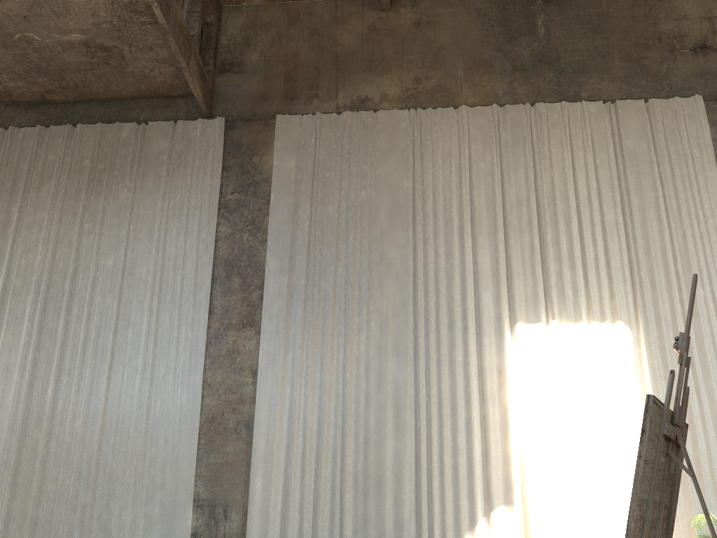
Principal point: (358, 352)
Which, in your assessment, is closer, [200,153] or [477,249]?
[477,249]

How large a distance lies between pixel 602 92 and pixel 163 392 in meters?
9.48

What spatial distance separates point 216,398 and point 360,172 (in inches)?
186

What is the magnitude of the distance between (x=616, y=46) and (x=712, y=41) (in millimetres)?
1733

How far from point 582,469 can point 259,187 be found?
733 cm

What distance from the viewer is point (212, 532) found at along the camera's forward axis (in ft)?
31.1

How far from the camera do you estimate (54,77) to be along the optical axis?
1158cm

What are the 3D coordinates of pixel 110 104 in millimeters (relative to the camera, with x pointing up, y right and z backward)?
(4883, -4872, -12111)

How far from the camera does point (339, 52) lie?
12053 mm

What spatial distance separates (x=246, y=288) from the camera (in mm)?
10666

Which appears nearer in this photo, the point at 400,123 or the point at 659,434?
the point at 659,434

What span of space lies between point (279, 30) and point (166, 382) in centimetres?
747

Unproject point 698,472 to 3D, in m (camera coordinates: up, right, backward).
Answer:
(-1.76, 4.97, -9.00)

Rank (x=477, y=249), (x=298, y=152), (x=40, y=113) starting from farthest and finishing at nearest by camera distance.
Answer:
(x=40, y=113)
(x=298, y=152)
(x=477, y=249)

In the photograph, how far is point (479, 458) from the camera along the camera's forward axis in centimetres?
938

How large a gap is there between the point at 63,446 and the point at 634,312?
941cm

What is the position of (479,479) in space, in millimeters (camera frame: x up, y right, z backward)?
(-1918, 1821, -9278)

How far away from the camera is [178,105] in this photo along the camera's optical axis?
1197cm

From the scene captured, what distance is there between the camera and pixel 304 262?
10.5 m

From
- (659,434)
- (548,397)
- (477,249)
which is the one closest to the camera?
(659,434)

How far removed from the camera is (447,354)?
32.4 feet

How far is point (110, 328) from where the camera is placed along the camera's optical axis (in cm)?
1049

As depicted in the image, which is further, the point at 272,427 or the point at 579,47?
the point at 579,47
